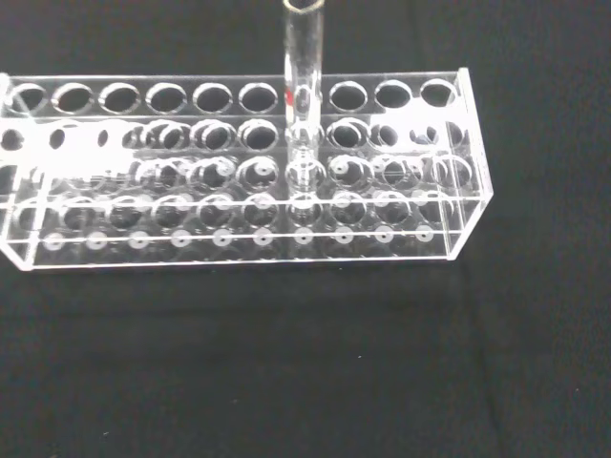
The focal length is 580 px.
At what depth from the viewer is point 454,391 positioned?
0.306 meters

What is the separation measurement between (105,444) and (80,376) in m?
0.038

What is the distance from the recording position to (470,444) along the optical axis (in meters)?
0.294

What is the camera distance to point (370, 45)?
1.378 feet

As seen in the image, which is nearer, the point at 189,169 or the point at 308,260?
the point at 189,169

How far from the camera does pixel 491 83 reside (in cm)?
40.6

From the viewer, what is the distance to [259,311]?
0.323 m

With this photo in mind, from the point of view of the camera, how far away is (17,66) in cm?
40.3

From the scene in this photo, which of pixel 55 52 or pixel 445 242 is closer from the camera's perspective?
pixel 445 242

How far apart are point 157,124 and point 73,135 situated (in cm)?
4.6

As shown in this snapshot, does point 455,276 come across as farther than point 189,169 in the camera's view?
Yes

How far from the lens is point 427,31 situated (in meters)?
0.428

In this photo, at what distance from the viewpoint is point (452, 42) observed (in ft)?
1.388

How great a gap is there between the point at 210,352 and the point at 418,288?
0.397 feet

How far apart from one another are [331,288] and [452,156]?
0.098 metres

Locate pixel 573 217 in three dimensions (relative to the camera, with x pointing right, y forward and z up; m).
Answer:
(0.161, 0.357, 0.008)

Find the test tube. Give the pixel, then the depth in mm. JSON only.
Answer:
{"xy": [303, 86], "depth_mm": 257}

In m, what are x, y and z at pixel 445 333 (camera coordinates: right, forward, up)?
(0.075, 0.320, -0.057)
